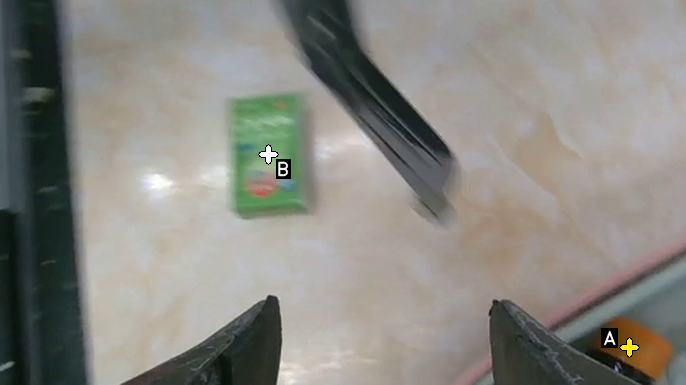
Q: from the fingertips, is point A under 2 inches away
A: No
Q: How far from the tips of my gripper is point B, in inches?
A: About 6.0 inches
